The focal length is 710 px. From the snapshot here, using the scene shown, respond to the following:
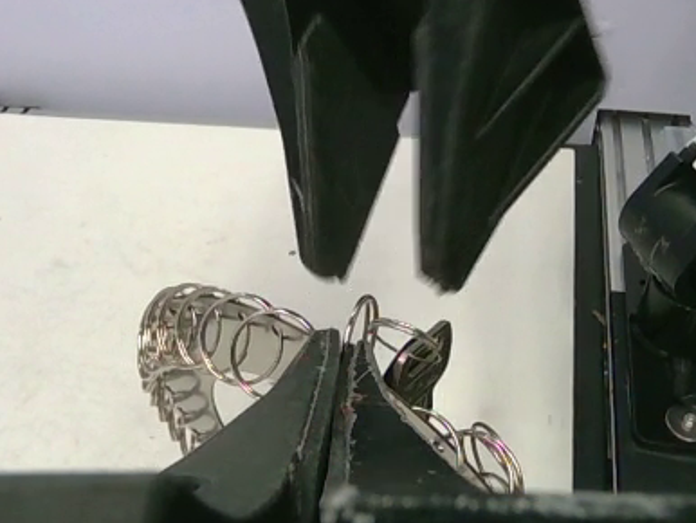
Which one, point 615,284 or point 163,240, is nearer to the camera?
point 615,284

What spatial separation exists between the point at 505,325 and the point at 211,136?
40.1 centimetres

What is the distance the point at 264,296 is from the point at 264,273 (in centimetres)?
2.9

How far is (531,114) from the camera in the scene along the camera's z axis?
169 millimetres

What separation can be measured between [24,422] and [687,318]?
1.567ft

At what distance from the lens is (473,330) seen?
551mm

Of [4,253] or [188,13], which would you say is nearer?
[4,253]

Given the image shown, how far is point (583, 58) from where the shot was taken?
17.0cm

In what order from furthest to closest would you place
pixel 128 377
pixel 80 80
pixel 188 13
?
pixel 80 80 → pixel 188 13 → pixel 128 377

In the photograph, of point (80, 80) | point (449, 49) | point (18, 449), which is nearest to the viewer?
point (449, 49)

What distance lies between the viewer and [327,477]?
79 millimetres

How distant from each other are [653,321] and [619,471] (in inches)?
4.40

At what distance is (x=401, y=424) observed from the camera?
0.096 meters

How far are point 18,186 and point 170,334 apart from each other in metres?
0.636

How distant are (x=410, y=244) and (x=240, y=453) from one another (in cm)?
54.8

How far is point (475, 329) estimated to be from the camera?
21.76 inches

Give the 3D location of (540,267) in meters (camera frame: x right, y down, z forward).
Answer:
(0.162, 0.006, 0.595)

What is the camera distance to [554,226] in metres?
0.632

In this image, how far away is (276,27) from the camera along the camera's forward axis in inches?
7.81

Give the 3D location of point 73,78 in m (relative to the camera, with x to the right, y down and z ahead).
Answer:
(-0.332, -0.221, 0.863)

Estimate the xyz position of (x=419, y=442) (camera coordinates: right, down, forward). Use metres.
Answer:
(0.009, 0.023, 0.089)

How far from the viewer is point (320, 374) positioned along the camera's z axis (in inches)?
4.65

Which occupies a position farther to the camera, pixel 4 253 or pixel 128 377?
pixel 4 253
